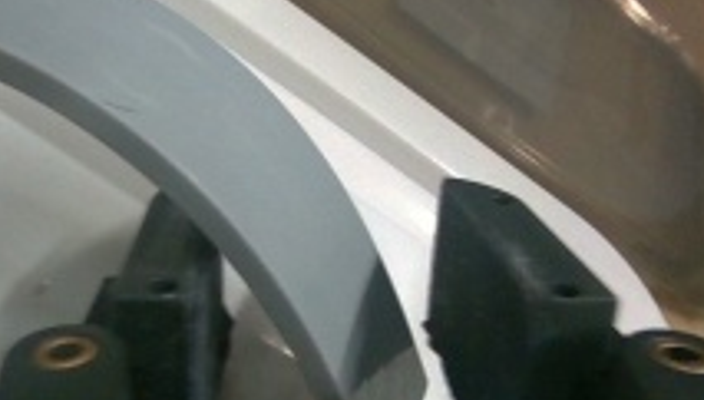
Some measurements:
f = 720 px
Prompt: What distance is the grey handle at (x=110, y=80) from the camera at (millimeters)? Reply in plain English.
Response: In camera coordinates, the grey handle at (x=110, y=80) has a depth of 62 millimeters.

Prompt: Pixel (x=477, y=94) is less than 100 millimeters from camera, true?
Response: nope

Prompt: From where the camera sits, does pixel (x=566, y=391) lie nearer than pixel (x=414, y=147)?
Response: yep

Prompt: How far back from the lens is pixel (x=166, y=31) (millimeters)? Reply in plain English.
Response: The distance from the camera to pixel (x=166, y=31) is 75 millimeters.

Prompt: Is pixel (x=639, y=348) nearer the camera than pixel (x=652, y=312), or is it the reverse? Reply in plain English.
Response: Pixel (x=639, y=348) and pixel (x=652, y=312) differ in depth, and the closer of them is pixel (x=639, y=348).

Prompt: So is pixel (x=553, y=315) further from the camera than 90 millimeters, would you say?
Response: nope

